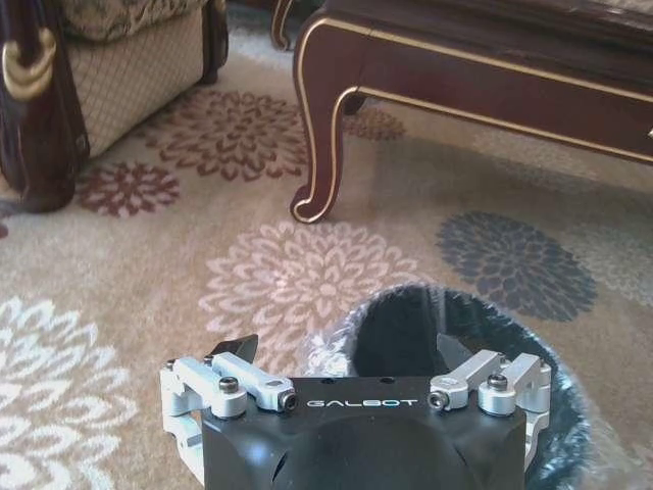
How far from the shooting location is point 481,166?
51.56 inches

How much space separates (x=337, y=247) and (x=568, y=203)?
81.1cm

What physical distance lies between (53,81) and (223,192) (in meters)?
0.38

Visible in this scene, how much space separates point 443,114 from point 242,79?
1.05 m

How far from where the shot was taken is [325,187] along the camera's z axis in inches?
33.31

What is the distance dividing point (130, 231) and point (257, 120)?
2.070 feet

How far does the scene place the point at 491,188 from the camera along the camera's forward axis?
120.7 centimetres

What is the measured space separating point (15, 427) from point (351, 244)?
62.6 cm

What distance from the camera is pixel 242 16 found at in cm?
225.7

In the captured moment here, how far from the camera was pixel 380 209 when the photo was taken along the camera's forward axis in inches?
39.47

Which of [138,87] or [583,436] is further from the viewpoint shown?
[138,87]

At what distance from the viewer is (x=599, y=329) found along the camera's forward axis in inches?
32.03

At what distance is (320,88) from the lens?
71.8cm

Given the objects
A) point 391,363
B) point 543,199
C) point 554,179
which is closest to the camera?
point 391,363

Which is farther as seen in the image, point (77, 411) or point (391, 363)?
point (77, 411)

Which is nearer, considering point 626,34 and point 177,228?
point 626,34

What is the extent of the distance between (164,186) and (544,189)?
111.3 cm

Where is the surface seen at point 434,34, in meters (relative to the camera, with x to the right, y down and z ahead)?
(0.165, -0.342, 0.630)

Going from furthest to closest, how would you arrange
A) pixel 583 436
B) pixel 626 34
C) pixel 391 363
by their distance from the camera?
pixel 626 34
pixel 391 363
pixel 583 436

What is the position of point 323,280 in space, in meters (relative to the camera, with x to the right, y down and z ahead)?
(-0.011, 0.057, 0.780)

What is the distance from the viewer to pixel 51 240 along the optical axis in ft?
2.40

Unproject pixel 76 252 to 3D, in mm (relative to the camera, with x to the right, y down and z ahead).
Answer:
(-456, 3, 718)

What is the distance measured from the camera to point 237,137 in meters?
1.16
